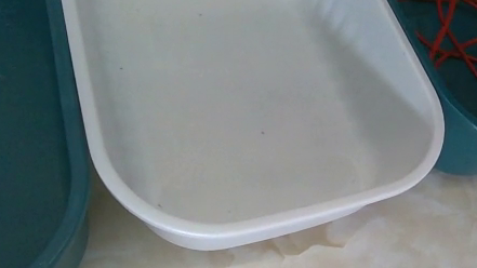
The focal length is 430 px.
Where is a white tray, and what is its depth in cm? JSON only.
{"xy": [259, 97], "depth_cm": 26.6}
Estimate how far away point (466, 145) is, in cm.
23.0
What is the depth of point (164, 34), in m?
0.270
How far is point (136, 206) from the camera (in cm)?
15.6
